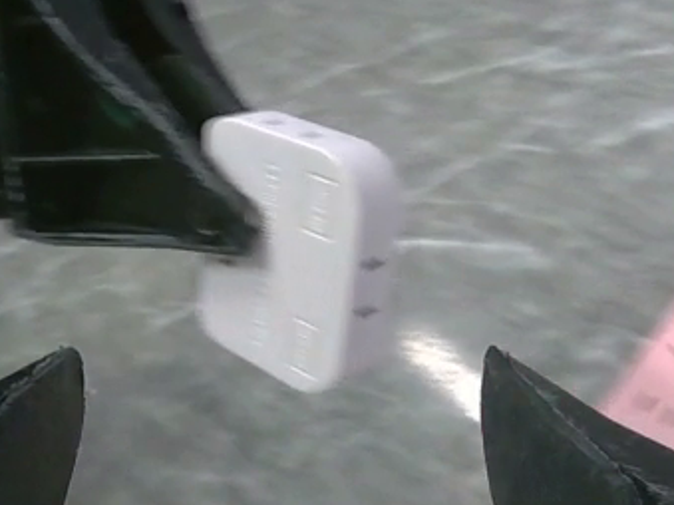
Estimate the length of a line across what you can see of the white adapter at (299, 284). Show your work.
True size: about 6.7 cm
Edge pixels: (297, 388), (303, 120)
Size in pixels = sqrt((303 - 297)^2 + (388 - 120)^2) = 268 px
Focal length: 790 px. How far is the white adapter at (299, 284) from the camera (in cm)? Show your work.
Depth = focal length * true size / size in pixels = 790 * 6.7 / 268 = 19.8 cm
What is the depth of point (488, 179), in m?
0.466
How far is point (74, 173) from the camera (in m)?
0.229
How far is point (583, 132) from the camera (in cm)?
45.7
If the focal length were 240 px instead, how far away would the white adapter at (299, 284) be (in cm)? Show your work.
Depth = focal length * true size / size in pixels = 240 * 6.7 / 268 = 6.0 cm
